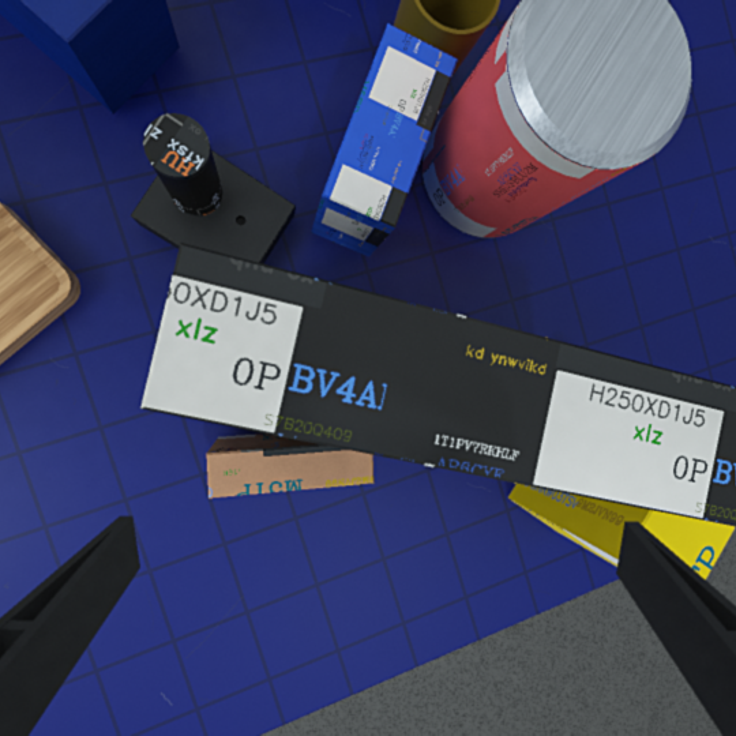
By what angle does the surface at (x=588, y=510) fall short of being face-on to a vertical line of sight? 90°.
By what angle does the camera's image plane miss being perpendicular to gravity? 11°.
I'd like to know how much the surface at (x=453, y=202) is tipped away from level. 90°.
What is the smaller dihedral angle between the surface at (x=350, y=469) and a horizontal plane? 0°.
